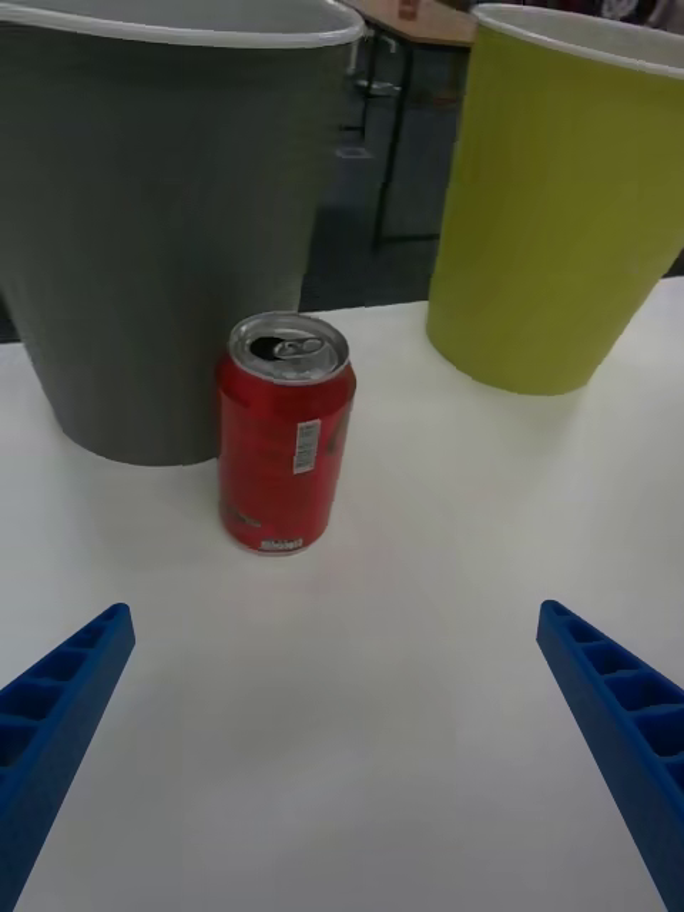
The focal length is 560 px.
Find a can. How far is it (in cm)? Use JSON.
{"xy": [284, 401], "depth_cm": 23.5}
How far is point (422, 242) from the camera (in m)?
2.361
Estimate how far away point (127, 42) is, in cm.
18.0
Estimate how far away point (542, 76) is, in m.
0.308
